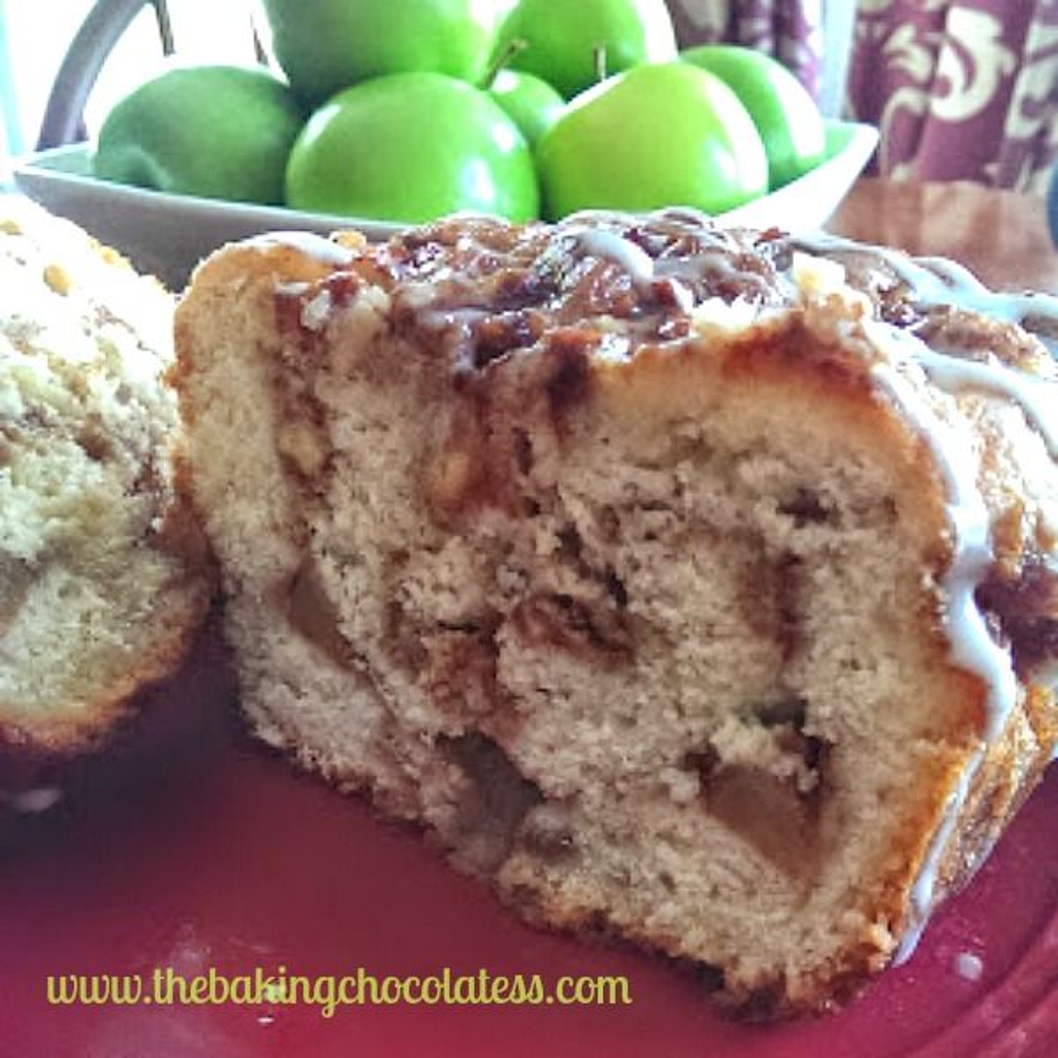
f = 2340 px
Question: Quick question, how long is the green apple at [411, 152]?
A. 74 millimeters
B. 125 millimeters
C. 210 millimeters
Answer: A

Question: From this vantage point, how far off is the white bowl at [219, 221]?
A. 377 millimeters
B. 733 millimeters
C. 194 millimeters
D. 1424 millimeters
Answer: B

